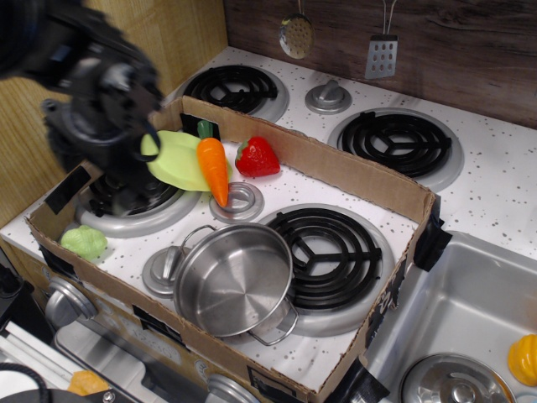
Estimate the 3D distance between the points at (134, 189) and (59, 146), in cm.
6.3
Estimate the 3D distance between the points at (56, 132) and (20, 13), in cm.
20.4
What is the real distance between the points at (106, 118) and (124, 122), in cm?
1.1
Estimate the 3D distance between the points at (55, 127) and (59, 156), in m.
0.026
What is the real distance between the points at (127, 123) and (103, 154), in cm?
4.1
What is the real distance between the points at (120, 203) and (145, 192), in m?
0.036
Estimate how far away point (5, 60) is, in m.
0.182
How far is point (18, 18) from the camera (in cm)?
17.6
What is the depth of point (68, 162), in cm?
39.8
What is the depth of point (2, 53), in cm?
17.9
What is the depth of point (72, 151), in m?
0.392
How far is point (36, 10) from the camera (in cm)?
18.1
